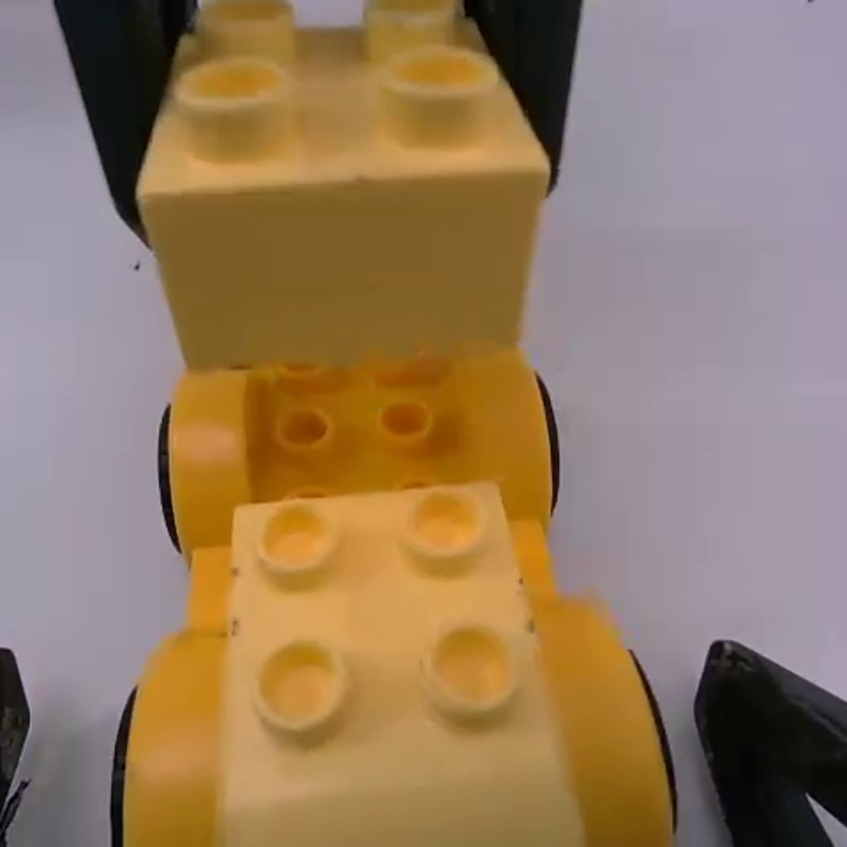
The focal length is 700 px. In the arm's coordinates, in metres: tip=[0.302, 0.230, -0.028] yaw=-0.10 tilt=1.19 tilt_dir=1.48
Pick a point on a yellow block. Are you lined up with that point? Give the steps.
Yellow block: pixel (401, 743)
Going straight down, the gripper lands at: (363, 685)
Error right in the image ≈ 0.005 m
Error up in the image ≈ -0.017 m
Image right, in the arm's axes = (cos(yaw), sin(yaw)) = (cos(-0.10), sin(-0.10)) = (0.995, -0.100)
Image up, in the arm's axes = (-sin(yaw), cos(yaw)) = (0.100, 0.995)
Move = error right × image right + error up × image up = 0.005 × (0.995, -0.100) + (-0.017) × (0.100, 0.995) = (0.003, -0.017) m
New position = tip + move = (0.302, 0.230) + (0.003, -0.017) = (0.305, 0.213) m
Distance to move = √(0.003² + (-0.017)²) = 0.017 m
Lined up (within 0.02 m)? 0.017 < 0.02, so yes
